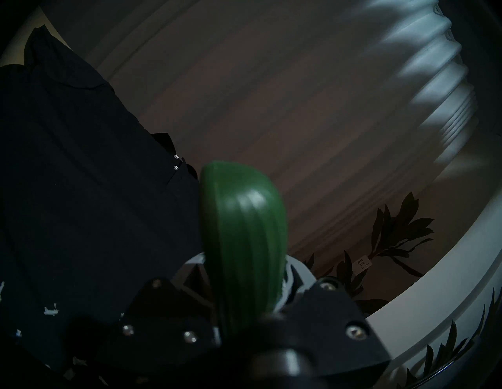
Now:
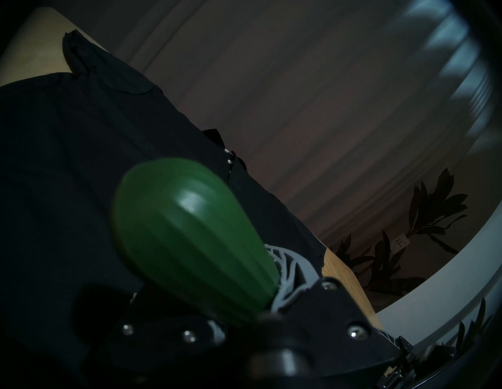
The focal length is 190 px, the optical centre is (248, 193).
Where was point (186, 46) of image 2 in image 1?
[160, 52]
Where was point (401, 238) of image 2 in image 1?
[363, 259]
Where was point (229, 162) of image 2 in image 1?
[176, 168]
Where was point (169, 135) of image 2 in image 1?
[100, 131]
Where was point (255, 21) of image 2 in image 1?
[231, 35]
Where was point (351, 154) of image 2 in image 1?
[316, 175]
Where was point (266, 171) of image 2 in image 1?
hidden
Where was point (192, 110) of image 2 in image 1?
[159, 116]
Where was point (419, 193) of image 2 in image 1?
[382, 216]
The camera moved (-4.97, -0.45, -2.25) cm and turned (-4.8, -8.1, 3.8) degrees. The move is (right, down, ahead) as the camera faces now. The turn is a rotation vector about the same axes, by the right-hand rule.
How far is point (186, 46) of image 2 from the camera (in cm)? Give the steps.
Same point in image 1: (160, 52)
Lens distortion: too large to triangulate
Estimated depth ≈ 75.0 cm
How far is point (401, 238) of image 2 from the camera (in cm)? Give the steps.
Same point in image 1: (363, 259)
Lens distortion: too large to triangulate
Estimated depth ≈ 105.5 cm
